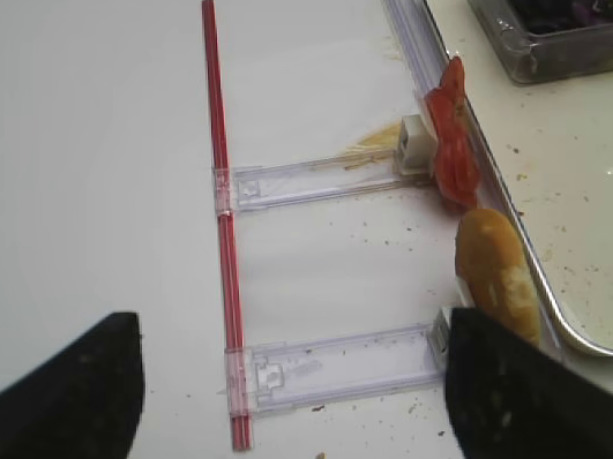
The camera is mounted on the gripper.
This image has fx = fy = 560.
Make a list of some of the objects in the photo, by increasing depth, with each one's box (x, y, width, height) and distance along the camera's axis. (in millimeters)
bread roll: [455, 209, 85, 137], 270 mm
clear plastic strip: [226, 324, 216, 92], 331 mm
clear plastic strip: [216, 150, 215, 63], 407 mm

